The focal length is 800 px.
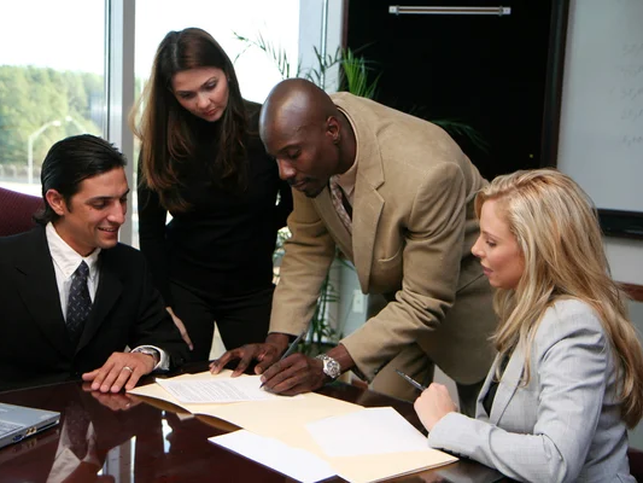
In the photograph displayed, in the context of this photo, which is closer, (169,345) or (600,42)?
(169,345)

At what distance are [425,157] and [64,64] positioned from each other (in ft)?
5.69

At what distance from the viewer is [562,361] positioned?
4.42ft

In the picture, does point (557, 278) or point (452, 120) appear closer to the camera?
point (557, 278)

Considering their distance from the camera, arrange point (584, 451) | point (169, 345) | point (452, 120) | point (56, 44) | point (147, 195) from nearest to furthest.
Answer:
point (584, 451) → point (169, 345) → point (147, 195) → point (56, 44) → point (452, 120)

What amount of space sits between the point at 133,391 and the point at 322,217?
0.71 m

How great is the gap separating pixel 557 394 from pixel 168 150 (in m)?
1.42

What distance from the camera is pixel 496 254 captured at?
1.54 metres

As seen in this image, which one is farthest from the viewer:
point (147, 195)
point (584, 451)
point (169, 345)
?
point (147, 195)

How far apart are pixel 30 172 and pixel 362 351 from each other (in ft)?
5.56

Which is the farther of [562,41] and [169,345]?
[562,41]

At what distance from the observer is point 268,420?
152 cm

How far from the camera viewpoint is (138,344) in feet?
6.80

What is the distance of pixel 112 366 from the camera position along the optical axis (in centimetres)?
176

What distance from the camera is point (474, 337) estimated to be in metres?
2.14

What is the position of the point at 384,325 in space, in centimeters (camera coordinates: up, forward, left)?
(-20, 190, -15)

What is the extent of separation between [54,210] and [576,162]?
225cm

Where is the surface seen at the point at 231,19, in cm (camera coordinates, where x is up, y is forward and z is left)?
(103, 370, 42)

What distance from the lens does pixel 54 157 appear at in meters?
2.05

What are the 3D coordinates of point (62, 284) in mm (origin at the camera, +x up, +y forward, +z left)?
(-107, 1989, 649)

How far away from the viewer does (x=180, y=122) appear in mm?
2348

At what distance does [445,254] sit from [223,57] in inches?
35.2

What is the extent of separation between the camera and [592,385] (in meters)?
1.33
